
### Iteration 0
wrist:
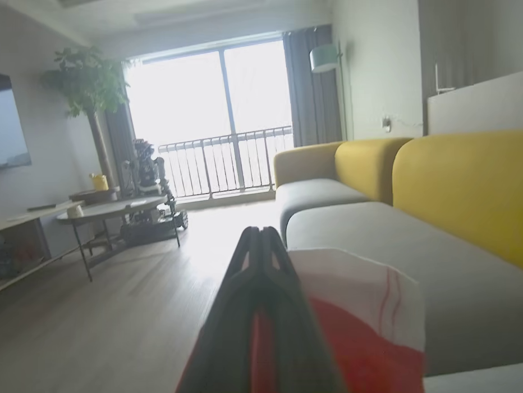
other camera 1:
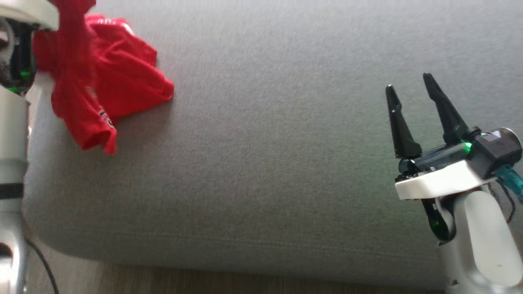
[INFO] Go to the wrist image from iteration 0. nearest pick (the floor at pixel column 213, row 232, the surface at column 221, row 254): surface at column 221, row 254

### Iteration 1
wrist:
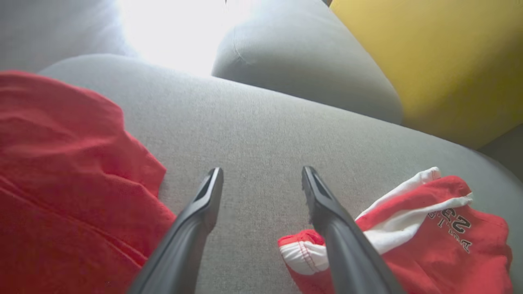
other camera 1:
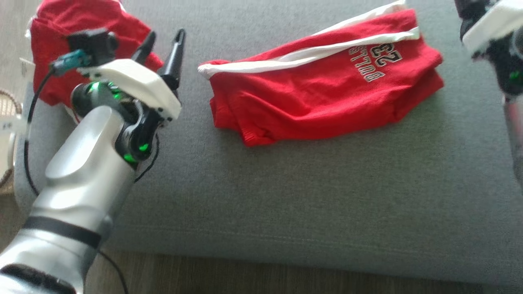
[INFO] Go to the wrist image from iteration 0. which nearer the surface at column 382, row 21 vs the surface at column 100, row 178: surface at column 382, row 21
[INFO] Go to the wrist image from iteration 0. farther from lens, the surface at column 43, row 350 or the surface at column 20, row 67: surface at column 20, row 67
